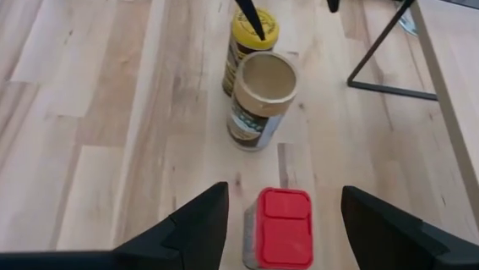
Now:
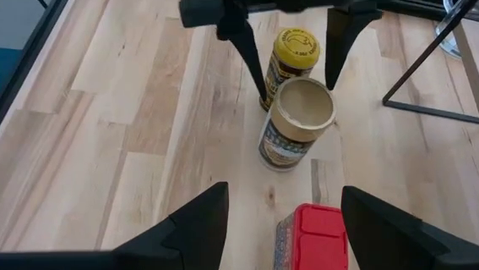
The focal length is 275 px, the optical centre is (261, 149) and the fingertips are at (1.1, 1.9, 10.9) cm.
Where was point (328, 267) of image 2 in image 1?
[292, 249]
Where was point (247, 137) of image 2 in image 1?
[211, 123]
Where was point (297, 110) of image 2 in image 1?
[260, 84]
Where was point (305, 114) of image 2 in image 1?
[268, 88]
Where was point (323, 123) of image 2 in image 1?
[287, 95]
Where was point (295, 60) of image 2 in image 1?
[253, 41]
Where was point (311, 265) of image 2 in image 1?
[275, 249]
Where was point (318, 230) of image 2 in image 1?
[282, 214]
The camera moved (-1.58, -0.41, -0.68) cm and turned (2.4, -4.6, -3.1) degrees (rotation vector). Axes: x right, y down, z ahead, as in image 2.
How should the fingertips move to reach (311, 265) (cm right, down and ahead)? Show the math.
Same point in image 1: (275, 249)
Lens distortion: small
Without the rotation = (275, 249) rotated by (-2.4, 4.6, 3.1) degrees = (292, 264)
Shift in x = 292 - 311 = -19 px
Pixels from centre = 292 - 261 = 31 px
Depth = (focal length · move right - pixels from centre · move ahead) / shift = (275 · (-1.58) - 31 · (-0.68)) / (-19) = (-434.5 - (-21.08)) / (-19) = -413.42 / (-19) = 21.8 cm
Right of the camera = (x - centre x) · depth / focal length = (311 - 261) · 21.8 / 275 = 4.0 cm
Down from the camera = (y - centre y) · depth / focal length = (265 - 149) · 21.8 / 275 = 9.2 cm
From the fingertips = (right, down, depth) - fingertips = (4.0, 9.2, 21.8) - (1.1, 1.9, 10.9) = (2.9, 7.3, 10.9) cm
Would the fingertips close on that exact spot? no
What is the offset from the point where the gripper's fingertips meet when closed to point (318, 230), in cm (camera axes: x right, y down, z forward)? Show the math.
Same point in image 1: (282, 214)
Lens distortion: small, but the point shifts too little to triangulate reliably
Depth ≈ 23.4 cm
Right of the camera = (x - centre x) · depth / focal length = (318 - 261) · 23.4 / 275 = 4.9 cm
Down from the camera = (y - centre y) · depth / focal length = (230 - 149) · 23.4 / 275 = 6.9 cm
From the fingertips = (right, down, depth) - fingertips = (4.9, 6.9, 23.4) - (1.1, 1.9, 10.9) = (3.8, 5.0, 12.5) cm
Would the fingertips close on that exact spot? no
